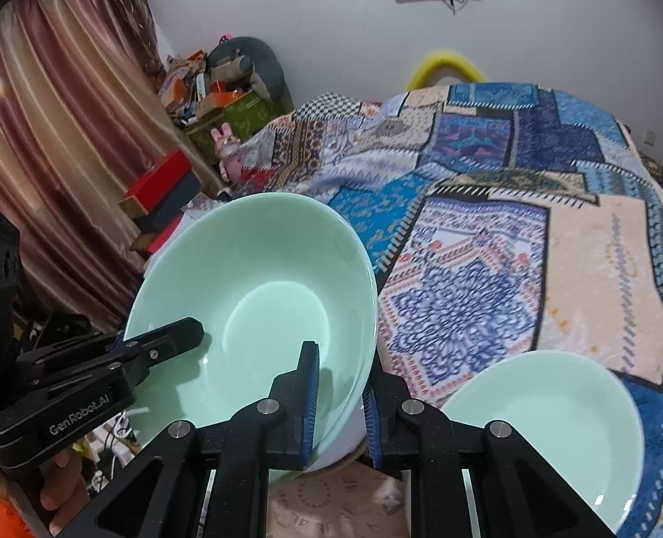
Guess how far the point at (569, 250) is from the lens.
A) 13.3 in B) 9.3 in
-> B) 9.3 in
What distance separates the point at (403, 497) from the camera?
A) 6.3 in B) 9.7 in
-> A) 6.3 in
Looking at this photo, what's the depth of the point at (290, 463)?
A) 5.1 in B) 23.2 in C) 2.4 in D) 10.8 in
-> C) 2.4 in
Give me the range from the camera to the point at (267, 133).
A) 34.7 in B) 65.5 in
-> A) 34.7 in
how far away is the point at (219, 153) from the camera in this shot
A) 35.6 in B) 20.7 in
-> A) 35.6 in
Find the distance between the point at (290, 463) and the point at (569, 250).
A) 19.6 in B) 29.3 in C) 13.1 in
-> C) 13.1 in
